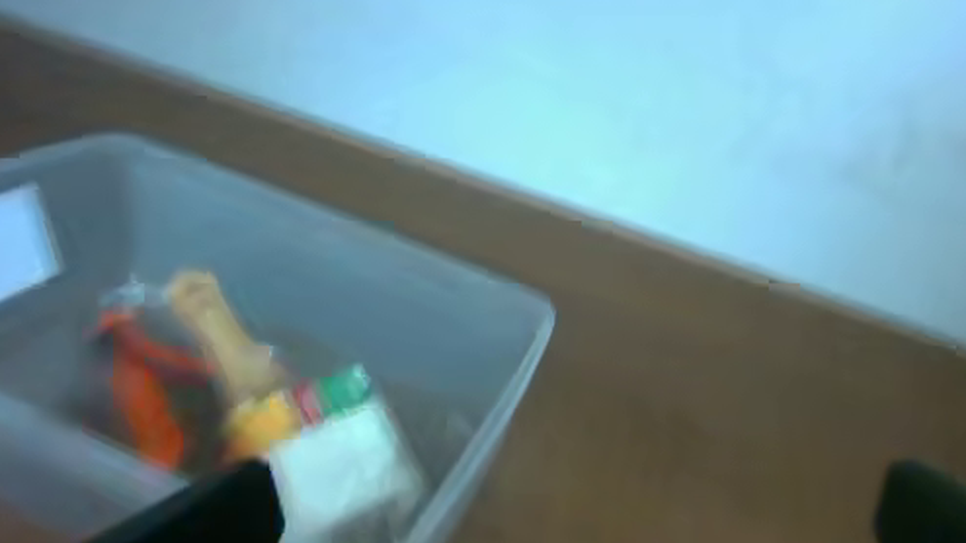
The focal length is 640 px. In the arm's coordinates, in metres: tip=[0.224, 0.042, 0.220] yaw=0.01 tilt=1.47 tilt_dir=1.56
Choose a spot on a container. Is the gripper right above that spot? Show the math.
Container: pixel (469, 295)
Where the gripper would land: below the image
Error right in the image ≈ -0.032 m
Error up in the image ≈ 0.239 m
Image right, in the arm's axes = (cos(yaw), sin(yaw)) = (cos(0.01), sin(0.01)) = (1.000, 0.010)
Image up, in the arm's axes = (-sin(yaw), cos(yaw)) = (-0.010, 1.000)
Move = error right · image right + error up · image up = -0.032 · (1.000, 0.010) + 0.239 · (-0.010, 1.000) = (-0.034, 0.239) m
Goal = tip + move = (0.224, 0.042) + (-0.034, 0.239) = (0.190, 0.281) m
Length of the move = √((-0.034)² + 0.239²) = 0.241 m
Lined up (within 0.02 m)? 0.241 ≥ 0.02, so no
